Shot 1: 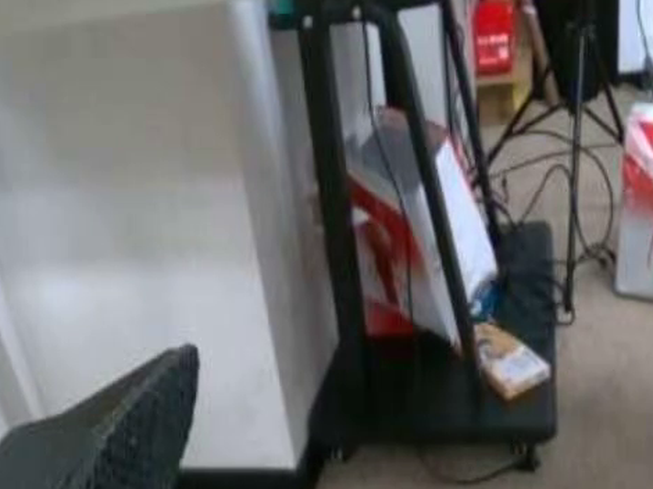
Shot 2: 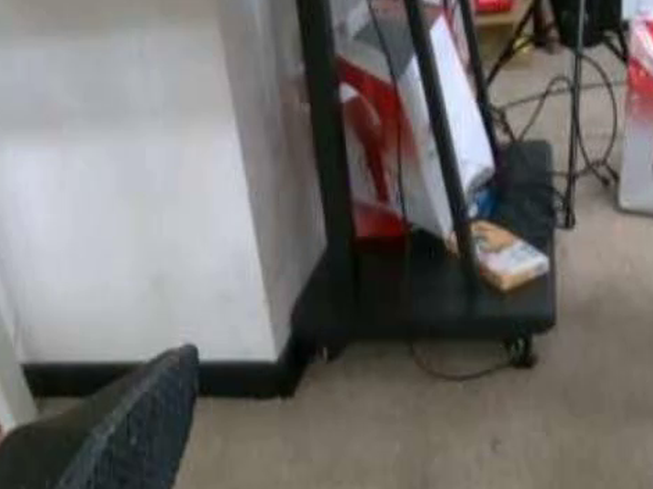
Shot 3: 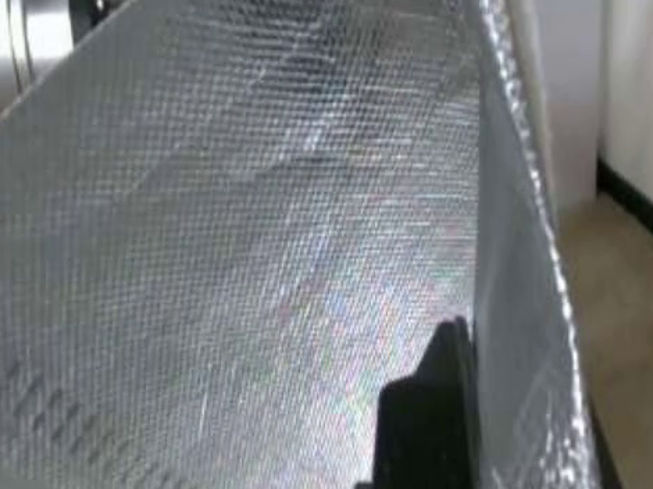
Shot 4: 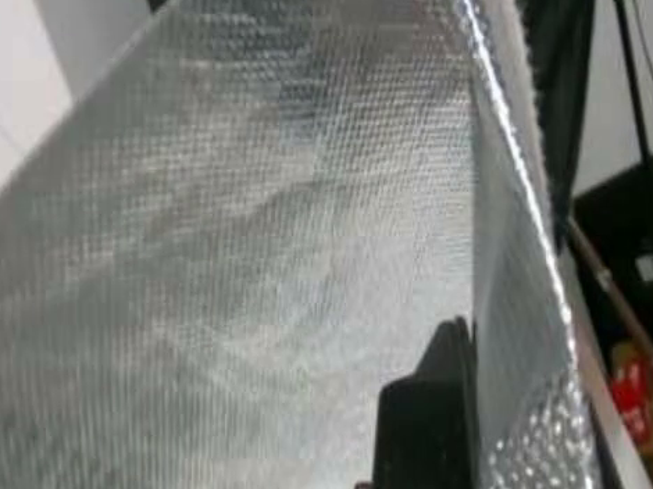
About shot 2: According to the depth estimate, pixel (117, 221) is 1.0 m from the camera.
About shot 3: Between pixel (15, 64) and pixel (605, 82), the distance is 1.4 m.
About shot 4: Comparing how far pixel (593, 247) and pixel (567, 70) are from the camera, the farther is pixel (593, 247).
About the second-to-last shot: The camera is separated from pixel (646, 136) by 1.4 m.
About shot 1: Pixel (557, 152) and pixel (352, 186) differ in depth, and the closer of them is pixel (352, 186).
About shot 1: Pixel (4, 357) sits 1.1 m from the camera.
